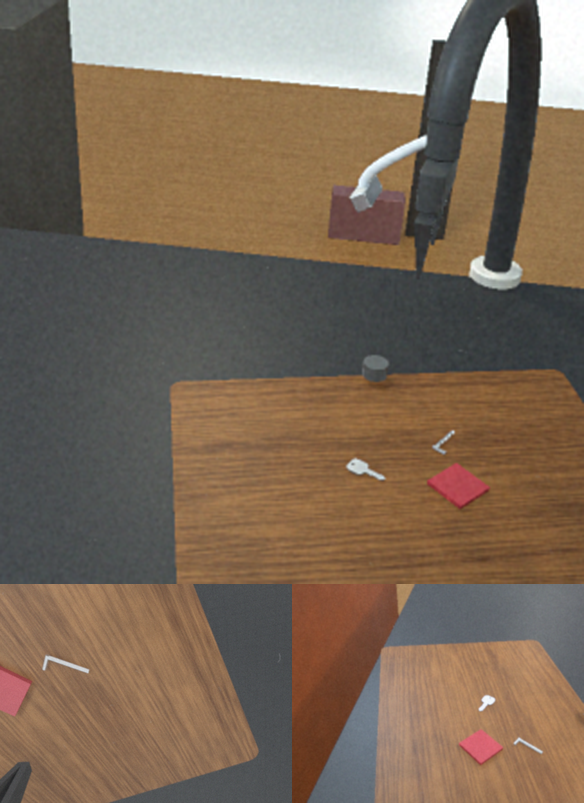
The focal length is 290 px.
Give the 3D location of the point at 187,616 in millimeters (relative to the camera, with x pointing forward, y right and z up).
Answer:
(287, 41, 76)

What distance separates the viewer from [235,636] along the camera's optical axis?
0.30 meters

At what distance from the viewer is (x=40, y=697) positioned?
347 mm

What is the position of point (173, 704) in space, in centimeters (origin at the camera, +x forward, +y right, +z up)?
(34.8, 3.3, -1.3)

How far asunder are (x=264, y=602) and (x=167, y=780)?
0.27 metres

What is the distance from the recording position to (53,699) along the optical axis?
34.8 centimetres

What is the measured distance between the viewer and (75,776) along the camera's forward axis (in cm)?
42.4

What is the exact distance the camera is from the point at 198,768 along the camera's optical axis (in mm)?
408

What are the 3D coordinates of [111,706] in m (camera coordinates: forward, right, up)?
(0.352, -0.042, -0.015)

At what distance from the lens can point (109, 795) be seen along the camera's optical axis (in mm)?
446

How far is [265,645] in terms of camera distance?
0.30 meters

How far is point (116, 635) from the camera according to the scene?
0.30 m

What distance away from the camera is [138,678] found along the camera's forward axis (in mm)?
328

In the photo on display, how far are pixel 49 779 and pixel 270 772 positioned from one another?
0.32m
